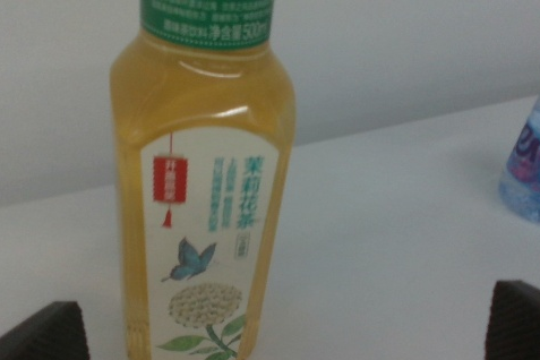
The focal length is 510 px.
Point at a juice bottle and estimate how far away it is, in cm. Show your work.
Position in the image: (204, 215)
Edges: (119, 190), (284, 180)
Size in pixels = √((284 - 119)² + (190 - 180)²) = 165 px
Actual size ≈ 5.7 cm
Distance from the camera = focal length × actual size / size in pixels = 510 × 5.7 / 165 = 17.6 cm
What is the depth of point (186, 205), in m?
0.170
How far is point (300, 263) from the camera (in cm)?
32.1
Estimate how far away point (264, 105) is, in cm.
17.4
